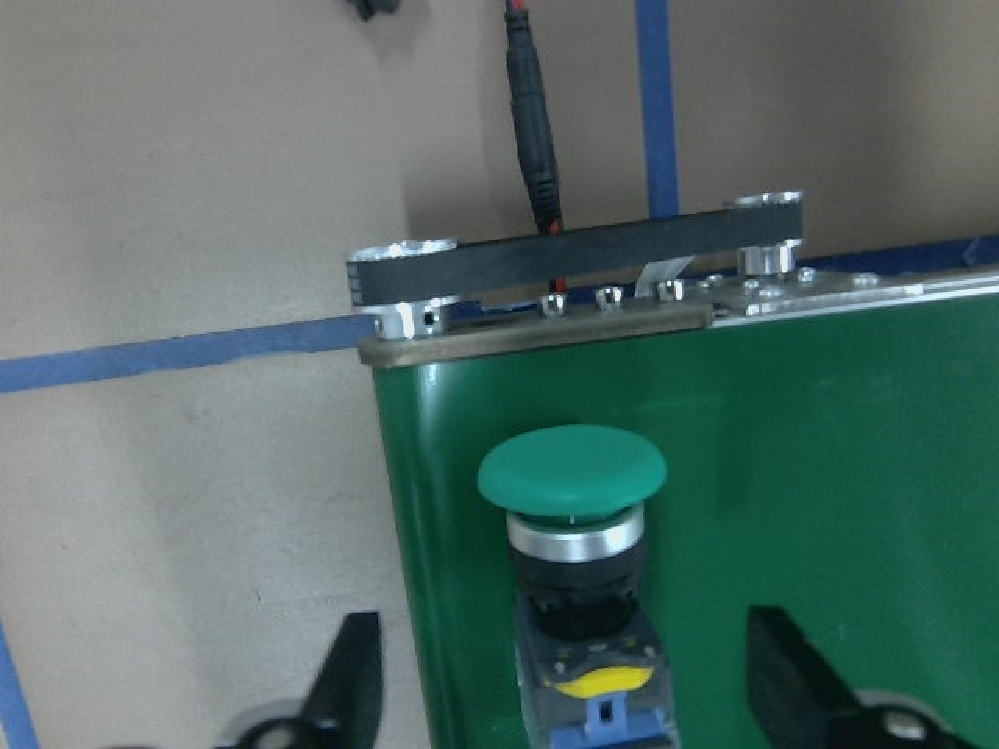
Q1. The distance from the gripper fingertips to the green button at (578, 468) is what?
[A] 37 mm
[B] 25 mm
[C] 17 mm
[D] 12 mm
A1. A

